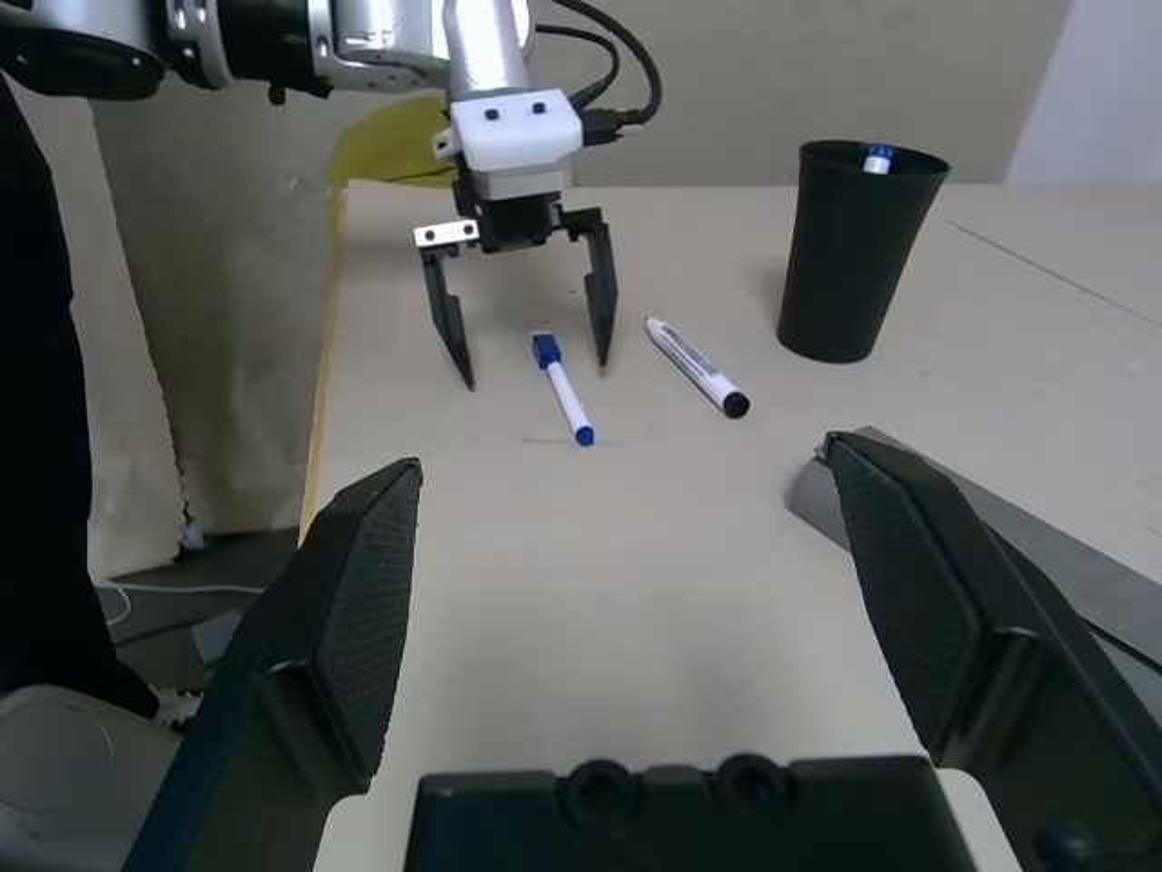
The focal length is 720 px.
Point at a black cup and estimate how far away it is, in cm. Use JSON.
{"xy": [857, 218], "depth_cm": 39.7}
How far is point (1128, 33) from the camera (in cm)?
118.3
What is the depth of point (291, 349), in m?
1.189
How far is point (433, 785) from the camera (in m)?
0.065
